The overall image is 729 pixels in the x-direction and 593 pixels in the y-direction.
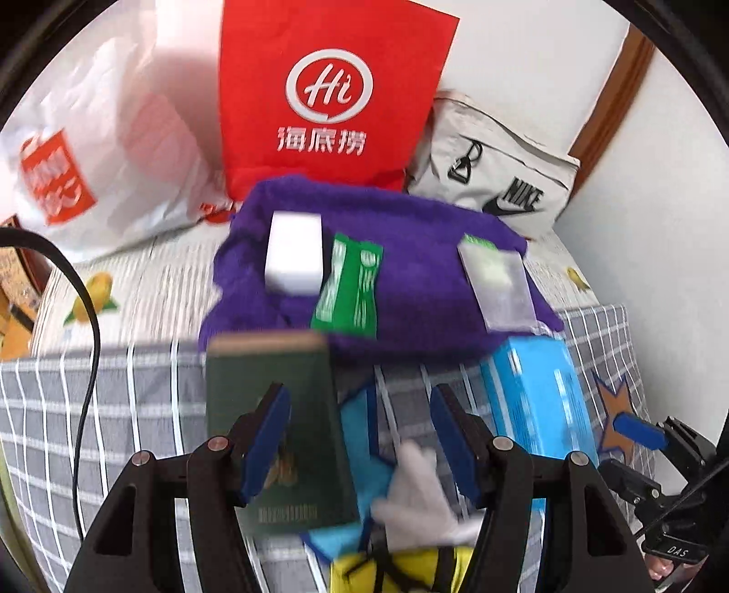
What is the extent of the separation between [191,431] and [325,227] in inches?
9.70

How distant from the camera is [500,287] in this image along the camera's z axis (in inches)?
11.31

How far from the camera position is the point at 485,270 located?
0.958ft

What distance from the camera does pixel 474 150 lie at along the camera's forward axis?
0.995ft

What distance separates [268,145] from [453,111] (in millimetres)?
236

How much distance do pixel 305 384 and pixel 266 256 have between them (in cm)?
13.1

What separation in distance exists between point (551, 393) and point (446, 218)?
257mm

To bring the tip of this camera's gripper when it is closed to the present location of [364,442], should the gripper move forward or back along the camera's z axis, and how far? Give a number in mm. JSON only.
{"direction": "forward", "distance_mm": 72}

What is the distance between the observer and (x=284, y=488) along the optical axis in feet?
0.401

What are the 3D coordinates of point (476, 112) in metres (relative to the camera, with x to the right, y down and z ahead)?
(0.153, -0.268, 0.270)

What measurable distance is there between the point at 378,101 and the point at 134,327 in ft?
1.077

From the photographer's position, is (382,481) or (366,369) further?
(366,369)

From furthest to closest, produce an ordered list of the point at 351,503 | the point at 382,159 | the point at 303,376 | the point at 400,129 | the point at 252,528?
the point at 382,159 → the point at 400,129 → the point at 303,376 → the point at 351,503 → the point at 252,528

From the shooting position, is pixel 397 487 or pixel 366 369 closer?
pixel 397 487

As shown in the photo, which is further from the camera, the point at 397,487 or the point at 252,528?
the point at 397,487

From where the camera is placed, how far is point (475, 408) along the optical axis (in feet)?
0.784

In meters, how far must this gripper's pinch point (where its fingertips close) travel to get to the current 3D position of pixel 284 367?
0.051

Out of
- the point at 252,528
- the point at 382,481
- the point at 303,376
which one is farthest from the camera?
the point at 382,481

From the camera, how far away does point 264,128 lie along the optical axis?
235 mm

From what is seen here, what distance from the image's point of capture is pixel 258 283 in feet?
0.668

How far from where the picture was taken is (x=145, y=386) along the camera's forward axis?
0.549ft

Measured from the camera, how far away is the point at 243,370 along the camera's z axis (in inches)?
5.90

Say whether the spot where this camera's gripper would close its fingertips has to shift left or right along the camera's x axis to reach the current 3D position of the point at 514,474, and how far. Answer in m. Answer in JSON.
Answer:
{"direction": "right", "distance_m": 0.042}

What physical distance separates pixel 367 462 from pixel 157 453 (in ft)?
0.538

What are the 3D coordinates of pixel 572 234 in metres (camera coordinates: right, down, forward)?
(0.563, -0.219, 0.559)

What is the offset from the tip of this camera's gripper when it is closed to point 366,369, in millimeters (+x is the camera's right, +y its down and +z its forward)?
(6, 9, 100)

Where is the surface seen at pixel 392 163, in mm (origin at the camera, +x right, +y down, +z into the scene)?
(40, -184, 299)
